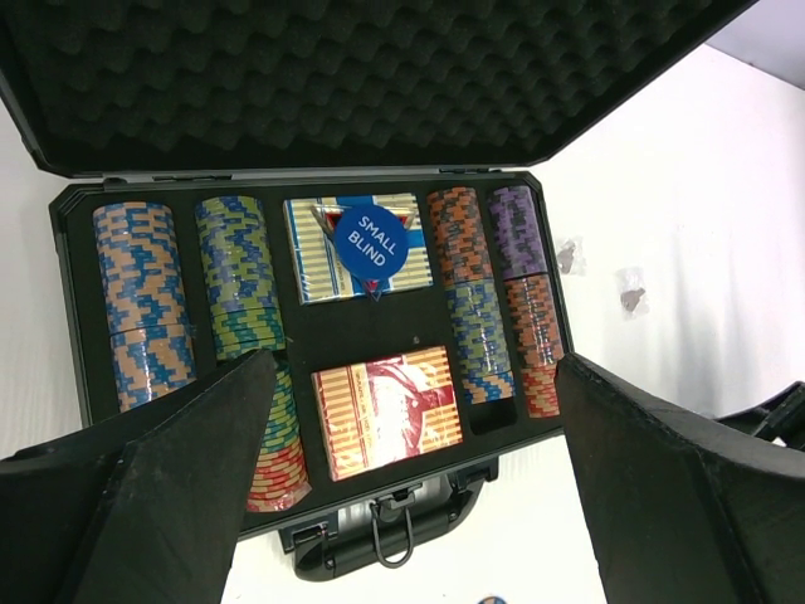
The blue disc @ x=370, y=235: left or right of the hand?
Left
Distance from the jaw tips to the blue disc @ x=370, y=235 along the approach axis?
Around 14.7 cm
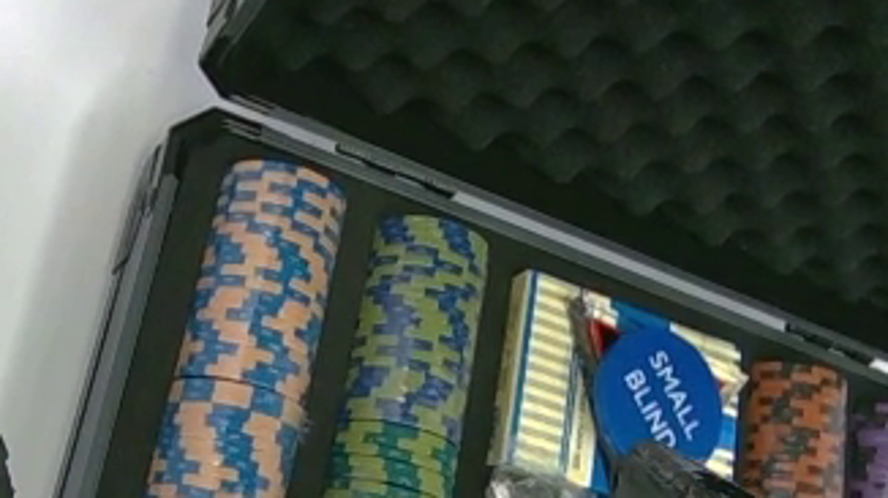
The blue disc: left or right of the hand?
Right
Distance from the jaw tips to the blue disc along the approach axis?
Around 12.0 cm
